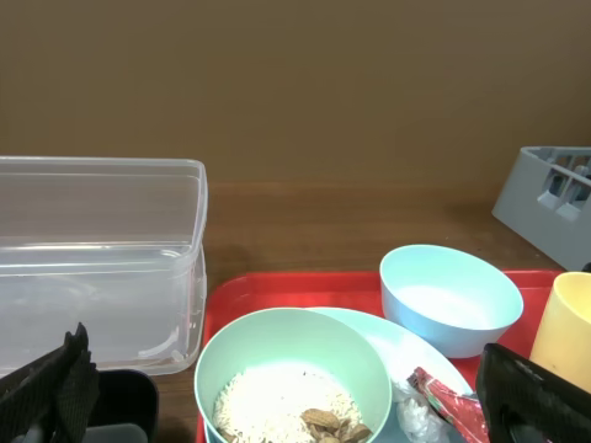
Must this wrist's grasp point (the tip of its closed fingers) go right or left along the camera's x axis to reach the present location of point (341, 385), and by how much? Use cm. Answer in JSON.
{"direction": "right", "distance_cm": 3.6}

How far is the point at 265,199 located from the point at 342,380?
32.6 centimetres

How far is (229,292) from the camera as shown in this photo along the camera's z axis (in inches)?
14.57

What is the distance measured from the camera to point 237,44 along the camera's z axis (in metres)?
0.524

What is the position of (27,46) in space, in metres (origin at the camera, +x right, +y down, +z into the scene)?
(-0.328, -0.215, 0.477)

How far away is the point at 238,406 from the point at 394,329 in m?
0.143

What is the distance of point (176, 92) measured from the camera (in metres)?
0.538

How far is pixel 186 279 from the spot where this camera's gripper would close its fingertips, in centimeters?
18.3

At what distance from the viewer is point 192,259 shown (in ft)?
0.850

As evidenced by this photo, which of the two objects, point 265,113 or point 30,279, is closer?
point 30,279

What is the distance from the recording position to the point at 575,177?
46.7cm

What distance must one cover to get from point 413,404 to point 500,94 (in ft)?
1.806

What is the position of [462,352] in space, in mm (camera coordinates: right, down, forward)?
(132, 104, 319)

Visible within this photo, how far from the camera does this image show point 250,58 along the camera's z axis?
0.535m

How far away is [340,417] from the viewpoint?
0.840 feet

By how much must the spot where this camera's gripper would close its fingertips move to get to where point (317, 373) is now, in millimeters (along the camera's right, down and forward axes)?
(19, 78, 200)

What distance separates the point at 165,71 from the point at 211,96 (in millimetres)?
66

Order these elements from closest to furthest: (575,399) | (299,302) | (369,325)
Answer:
(575,399) → (369,325) → (299,302)

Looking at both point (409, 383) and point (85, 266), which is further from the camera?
point (409, 383)

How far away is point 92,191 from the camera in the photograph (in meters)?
0.395

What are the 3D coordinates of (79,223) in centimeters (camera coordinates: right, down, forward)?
(-22.7, 0.2, 41.3)

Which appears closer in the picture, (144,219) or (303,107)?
(144,219)

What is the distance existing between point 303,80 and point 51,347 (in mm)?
445

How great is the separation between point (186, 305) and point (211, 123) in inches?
13.80

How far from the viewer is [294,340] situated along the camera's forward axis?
11.84 inches

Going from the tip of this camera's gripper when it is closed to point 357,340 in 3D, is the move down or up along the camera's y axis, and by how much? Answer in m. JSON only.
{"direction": "down", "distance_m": 0.049}

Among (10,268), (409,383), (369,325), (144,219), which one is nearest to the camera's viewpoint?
(10,268)
